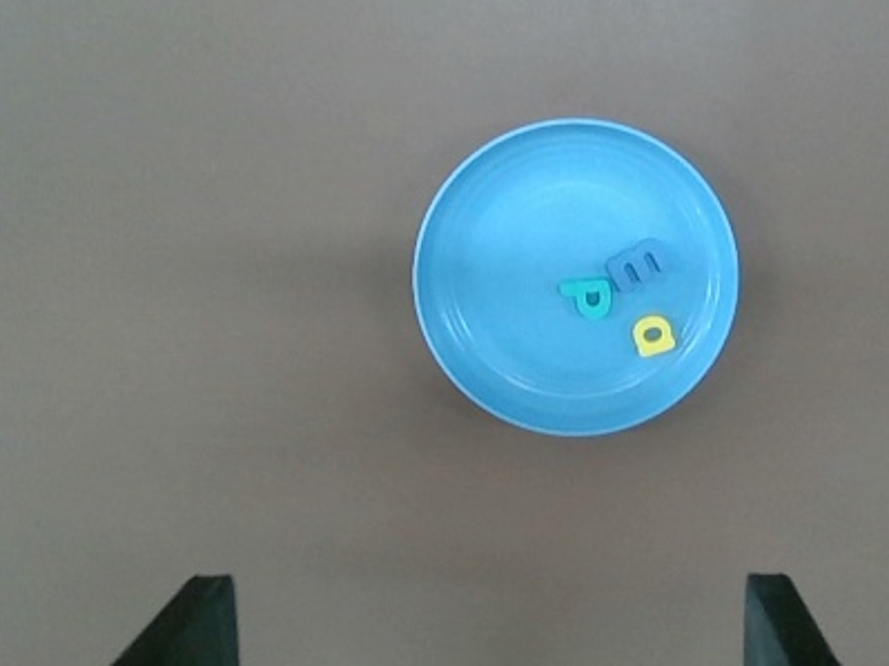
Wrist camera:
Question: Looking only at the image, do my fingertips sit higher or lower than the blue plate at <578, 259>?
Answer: lower

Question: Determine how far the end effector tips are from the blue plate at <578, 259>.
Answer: around 15.1 inches

